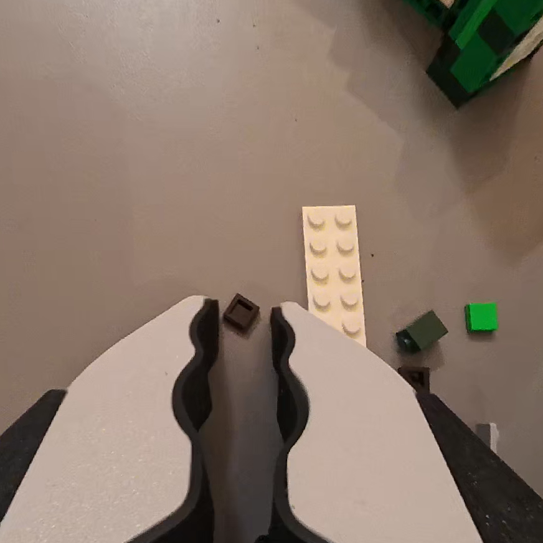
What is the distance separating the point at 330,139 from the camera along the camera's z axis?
164 millimetres

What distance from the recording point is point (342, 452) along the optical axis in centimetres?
7.9

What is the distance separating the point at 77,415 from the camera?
0.273ft

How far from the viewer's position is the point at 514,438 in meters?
0.143

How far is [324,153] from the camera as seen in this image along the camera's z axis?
163mm

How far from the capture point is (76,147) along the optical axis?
0.155 m

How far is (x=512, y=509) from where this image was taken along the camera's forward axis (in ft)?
0.229

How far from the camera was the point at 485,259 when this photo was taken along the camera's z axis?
0.158 meters

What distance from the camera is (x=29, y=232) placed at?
0.147m

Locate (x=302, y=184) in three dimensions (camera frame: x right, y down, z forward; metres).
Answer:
(0.009, -0.025, 0.159)
